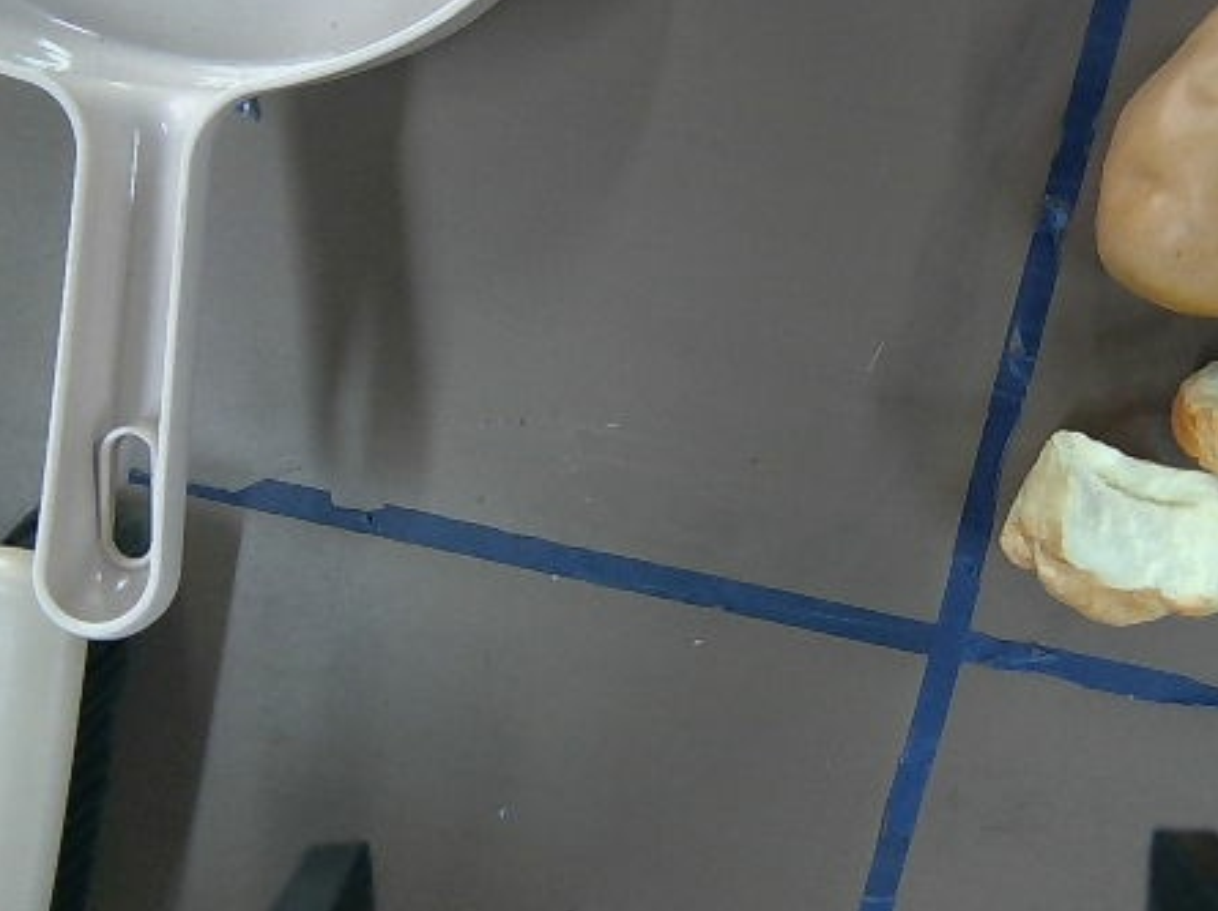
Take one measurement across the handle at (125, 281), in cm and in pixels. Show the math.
Real size ≈ 12.5 cm
Opposite edges: (92, 635), (143, 90)
Size in the image = √((143 - 92)² + (635 - 90)²) = 547 px
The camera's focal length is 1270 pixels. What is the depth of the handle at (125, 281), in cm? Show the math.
Distance from the camera = focal length · real size / size in the image = 1270 · 12.5 / 547 = 29.0 cm
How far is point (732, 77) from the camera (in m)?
0.360
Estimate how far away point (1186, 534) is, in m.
0.337
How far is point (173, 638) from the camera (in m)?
0.383
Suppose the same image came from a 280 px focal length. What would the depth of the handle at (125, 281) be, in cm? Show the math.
Distance from the camera = focal length · real size / size in the image = 280 · 12.5 / 547 = 6.4 cm
